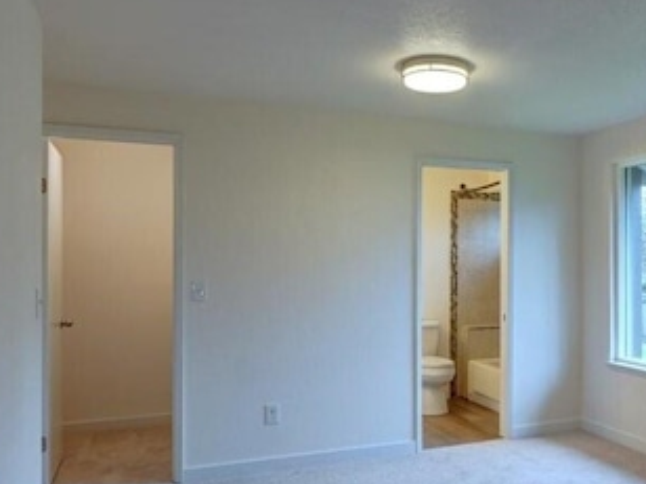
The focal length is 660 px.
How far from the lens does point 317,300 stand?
4375mm

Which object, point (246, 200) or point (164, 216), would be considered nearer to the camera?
point (246, 200)

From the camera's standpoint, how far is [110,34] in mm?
3205

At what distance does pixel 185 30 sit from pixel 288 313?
1.89 meters

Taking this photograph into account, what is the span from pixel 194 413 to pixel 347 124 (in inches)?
81.8

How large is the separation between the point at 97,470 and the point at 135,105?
2.29 metres

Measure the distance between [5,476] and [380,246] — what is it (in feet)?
8.74

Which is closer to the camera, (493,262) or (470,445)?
(470,445)

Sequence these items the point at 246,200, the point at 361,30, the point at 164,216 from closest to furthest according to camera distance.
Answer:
the point at 361,30 < the point at 246,200 < the point at 164,216

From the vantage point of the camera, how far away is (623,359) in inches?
177

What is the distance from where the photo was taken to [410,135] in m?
4.60

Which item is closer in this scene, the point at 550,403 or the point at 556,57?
the point at 556,57

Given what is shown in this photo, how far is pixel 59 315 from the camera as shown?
15.5 ft

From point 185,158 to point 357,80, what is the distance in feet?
3.85

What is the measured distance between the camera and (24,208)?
276 centimetres

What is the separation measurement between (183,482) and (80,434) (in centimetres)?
167

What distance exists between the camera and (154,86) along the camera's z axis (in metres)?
4.05

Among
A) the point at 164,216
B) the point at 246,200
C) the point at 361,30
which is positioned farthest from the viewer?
the point at 164,216

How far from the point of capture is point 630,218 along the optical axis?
4555 millimetres

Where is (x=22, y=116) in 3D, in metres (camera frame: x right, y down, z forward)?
(-1.09, -0.46, 2.72)

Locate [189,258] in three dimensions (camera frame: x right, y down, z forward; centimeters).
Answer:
(-77, 11, 416)

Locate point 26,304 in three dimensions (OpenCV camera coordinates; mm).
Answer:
(-1129, 254, 2804)

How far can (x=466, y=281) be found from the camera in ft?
20.6
